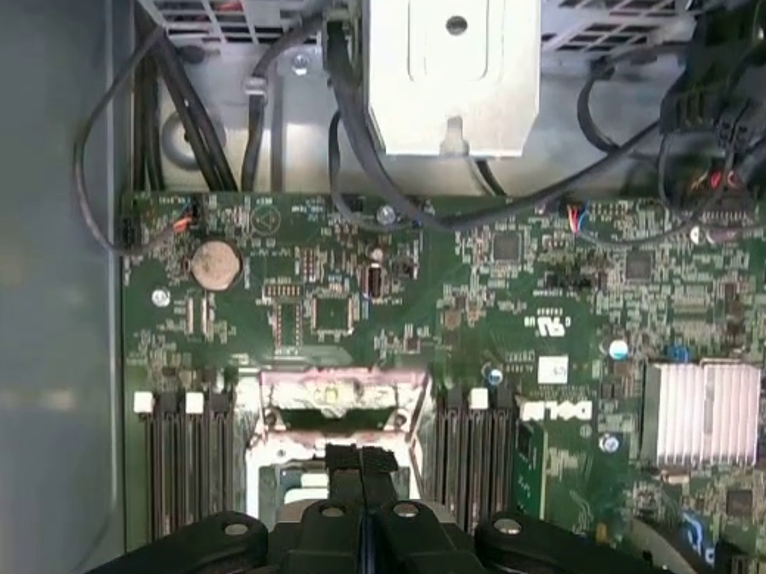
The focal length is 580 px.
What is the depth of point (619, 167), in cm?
26.3
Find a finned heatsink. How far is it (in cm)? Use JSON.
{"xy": [701, 408], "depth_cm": 24.9}
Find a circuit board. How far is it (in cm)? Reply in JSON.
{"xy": [514, 305], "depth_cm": 25.4}
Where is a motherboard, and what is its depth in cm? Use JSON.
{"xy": [600, 390], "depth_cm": 25.7}
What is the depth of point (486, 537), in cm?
10.2
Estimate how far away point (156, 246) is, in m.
0.25
